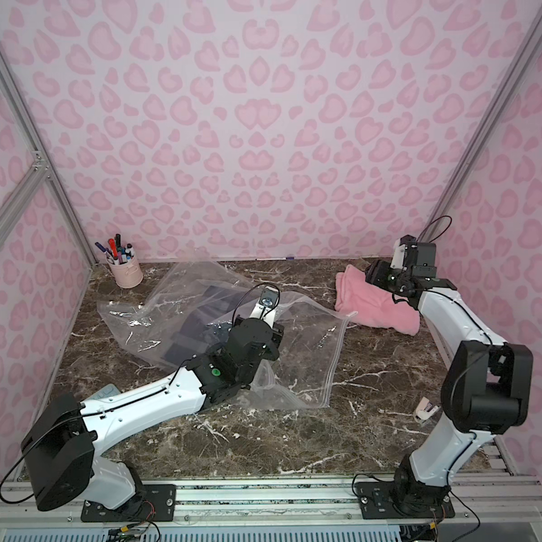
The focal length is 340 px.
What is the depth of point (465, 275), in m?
1.02
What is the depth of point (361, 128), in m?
0.92
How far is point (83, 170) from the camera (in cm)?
100.1
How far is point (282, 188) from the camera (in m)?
1.06
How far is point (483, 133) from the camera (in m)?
0.89
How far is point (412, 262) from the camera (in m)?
0.75
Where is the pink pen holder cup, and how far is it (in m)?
(130, 273), 1.104 m
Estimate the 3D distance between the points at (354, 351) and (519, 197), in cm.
56.0
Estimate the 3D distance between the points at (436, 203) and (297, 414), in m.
0.81
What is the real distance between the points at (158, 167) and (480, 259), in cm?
96.9
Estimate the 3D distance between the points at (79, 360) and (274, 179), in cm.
79.5
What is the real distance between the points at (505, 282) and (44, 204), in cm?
129.2
